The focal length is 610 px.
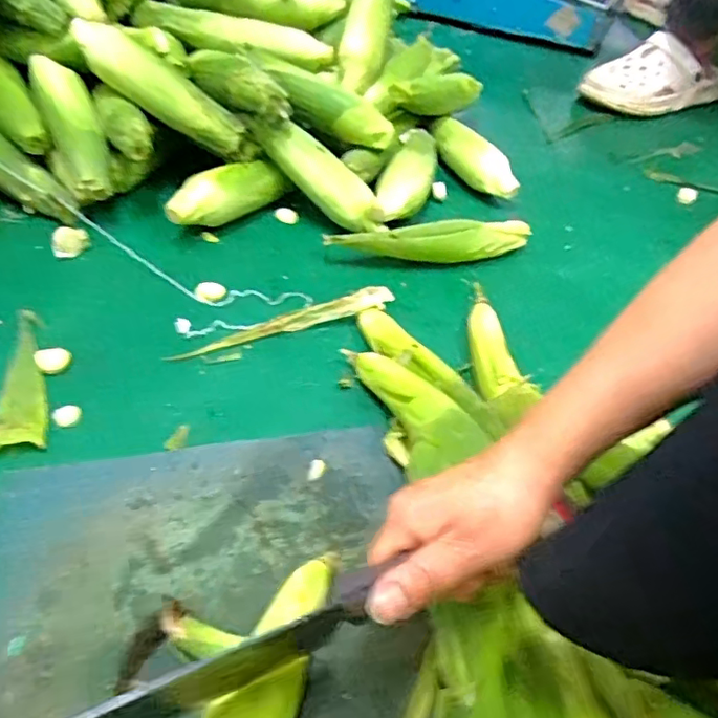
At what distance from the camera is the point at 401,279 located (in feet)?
2.287

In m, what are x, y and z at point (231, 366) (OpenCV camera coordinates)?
(-0.123, 0.007, 0.581)

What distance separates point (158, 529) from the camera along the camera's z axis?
1.453 feet

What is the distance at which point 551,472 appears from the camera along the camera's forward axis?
0.311 meters

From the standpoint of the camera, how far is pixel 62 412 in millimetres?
518

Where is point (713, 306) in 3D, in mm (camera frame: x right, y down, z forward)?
(177, -26, 306)

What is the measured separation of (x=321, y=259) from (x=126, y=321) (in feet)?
0.762

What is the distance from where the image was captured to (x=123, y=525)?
1.450ft

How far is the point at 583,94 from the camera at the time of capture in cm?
110.1

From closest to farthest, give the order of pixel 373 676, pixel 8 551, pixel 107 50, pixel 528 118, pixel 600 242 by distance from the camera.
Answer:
1. pixel 373 676
2. pixel 8 551
3. pixel 107 50
4. pixel 600 242
5. pixel 528 118

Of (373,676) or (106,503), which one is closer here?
(373,676)

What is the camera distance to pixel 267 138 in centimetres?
72.1

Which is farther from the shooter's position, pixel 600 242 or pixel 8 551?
pixel 600 242

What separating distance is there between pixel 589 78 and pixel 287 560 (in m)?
1.027

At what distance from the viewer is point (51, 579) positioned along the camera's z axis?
16.28 inches

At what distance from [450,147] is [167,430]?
1.885 ft

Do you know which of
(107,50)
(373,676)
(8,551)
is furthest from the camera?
(107,50)

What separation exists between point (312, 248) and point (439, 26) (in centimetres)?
85.4

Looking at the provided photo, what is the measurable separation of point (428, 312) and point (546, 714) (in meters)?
0.414

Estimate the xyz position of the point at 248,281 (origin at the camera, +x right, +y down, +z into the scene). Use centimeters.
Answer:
(-12.0, -8.5, 66.1)

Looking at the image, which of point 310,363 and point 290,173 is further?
point 290,173

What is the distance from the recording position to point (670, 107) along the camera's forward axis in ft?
3.513

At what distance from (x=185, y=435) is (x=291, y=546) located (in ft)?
0.469
